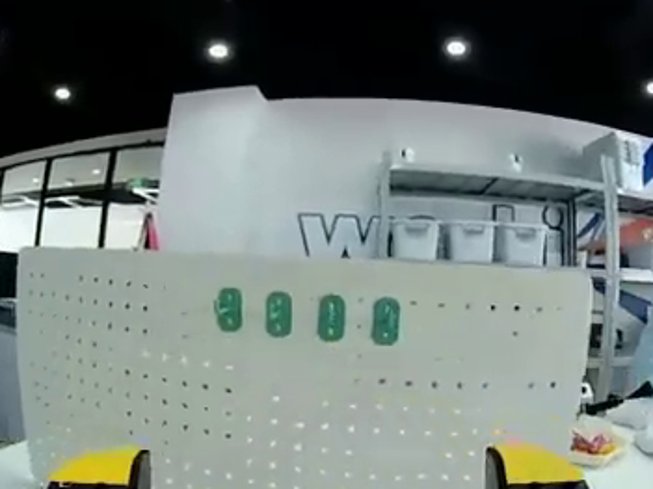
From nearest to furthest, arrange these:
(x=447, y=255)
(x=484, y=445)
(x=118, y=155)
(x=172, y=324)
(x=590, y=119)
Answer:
(x=484, y=445), (x=172, y=324), (x=447, y=255), (x=590, y=119), (x=118, y=155)

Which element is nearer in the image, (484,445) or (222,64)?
(484,445)

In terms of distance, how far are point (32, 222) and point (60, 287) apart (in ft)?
15.226

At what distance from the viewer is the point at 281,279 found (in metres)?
0.379

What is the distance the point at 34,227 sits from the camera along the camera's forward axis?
147.72 inches

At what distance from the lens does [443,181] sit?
2.435 metres

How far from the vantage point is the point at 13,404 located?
159.7 centimetres

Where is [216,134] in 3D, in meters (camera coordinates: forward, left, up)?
(2.806, 0.819, 0.835)

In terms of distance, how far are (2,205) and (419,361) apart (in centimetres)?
562.5

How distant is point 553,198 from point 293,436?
2840mm

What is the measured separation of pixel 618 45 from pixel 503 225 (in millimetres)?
1863

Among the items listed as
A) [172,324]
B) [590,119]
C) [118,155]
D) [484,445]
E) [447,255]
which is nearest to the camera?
[484,445]

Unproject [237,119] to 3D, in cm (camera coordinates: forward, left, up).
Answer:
(281.3, 66.6, 94.6)

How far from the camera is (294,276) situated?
37.7cm

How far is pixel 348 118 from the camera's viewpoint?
2917mm

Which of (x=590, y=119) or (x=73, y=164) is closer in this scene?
(x=590, y=119)

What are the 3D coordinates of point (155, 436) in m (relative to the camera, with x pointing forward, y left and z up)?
(0.380, 0.196, -0.217)

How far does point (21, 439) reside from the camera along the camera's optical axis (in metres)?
1.569

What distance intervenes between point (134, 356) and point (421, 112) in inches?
113.89

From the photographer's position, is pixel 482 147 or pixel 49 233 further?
pixel 49 233

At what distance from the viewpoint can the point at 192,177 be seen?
2776 millimetres

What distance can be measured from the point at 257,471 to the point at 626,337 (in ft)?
10.782

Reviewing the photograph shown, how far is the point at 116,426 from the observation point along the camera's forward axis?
388 millimetres
